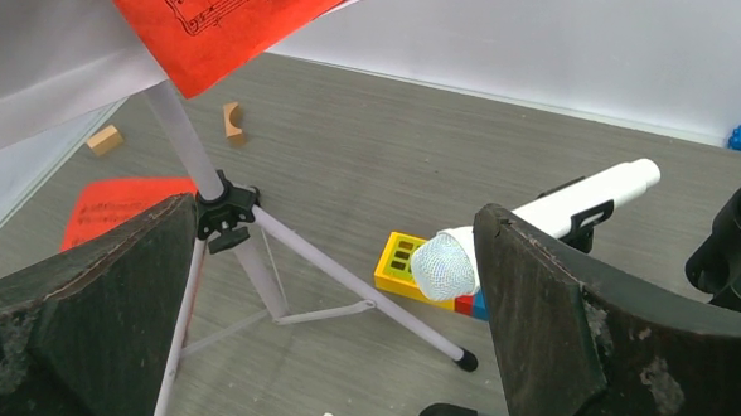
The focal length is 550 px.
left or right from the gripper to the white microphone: right
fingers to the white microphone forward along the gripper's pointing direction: 15.2 cm
